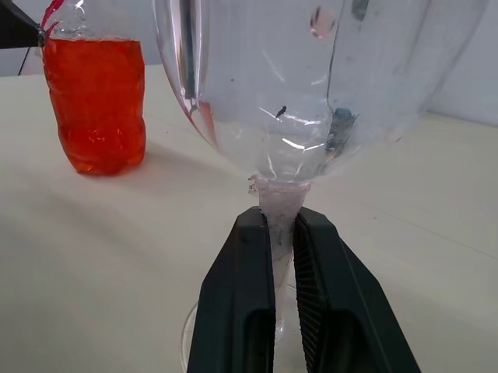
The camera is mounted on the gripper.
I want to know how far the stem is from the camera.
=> 8.4cm
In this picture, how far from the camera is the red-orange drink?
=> 21.4cm
